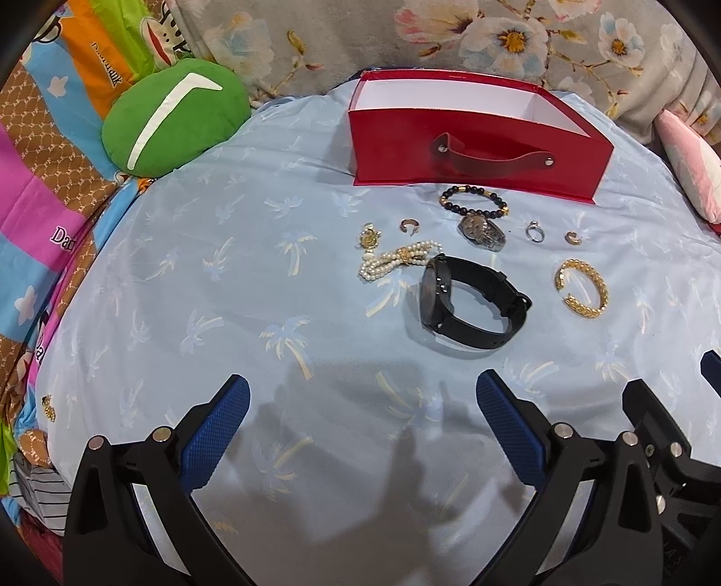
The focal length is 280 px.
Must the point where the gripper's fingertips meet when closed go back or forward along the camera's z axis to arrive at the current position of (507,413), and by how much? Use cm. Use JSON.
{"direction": "back", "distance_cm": 5.1}

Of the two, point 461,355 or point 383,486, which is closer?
point 383,486

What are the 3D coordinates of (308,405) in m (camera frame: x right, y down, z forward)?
(-0.034, 0.074, 0.171)

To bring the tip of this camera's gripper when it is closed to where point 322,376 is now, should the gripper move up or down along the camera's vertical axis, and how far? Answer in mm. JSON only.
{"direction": "down", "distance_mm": 22}

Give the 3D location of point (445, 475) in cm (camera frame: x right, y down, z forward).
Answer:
(5.1, 11.0, 13.5)

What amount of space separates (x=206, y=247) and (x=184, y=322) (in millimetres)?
98

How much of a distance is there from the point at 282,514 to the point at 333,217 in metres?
0.262

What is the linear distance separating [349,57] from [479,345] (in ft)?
2.074

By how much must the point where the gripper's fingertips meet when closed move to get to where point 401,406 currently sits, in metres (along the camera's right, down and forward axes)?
(0.026, 0.037, 0.033)

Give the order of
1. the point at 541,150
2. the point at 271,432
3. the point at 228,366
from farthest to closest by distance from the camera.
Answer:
the point at 541,150 > the point at 228,366 > the point at 271,432

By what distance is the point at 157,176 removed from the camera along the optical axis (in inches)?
17.43

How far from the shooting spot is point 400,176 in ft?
0.964

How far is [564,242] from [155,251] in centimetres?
48.4

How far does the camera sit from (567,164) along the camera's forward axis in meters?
0.233

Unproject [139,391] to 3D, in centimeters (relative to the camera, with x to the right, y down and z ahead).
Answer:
(-20.0, 8.9, 18.0)

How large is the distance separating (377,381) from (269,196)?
259 mm

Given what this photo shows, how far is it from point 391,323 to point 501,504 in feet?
0.492

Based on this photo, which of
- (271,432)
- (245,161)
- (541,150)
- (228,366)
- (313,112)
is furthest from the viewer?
(313,112)

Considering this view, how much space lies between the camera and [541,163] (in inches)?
9.42

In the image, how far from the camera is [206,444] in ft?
0.230

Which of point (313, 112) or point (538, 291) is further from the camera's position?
point (313, 112)

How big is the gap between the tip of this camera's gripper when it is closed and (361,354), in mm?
58

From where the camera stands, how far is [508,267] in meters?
0.215

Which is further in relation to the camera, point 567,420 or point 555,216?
point 555,216

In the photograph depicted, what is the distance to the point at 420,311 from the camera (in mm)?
201

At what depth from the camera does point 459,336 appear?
172 millimetres

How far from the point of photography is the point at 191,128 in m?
0.437
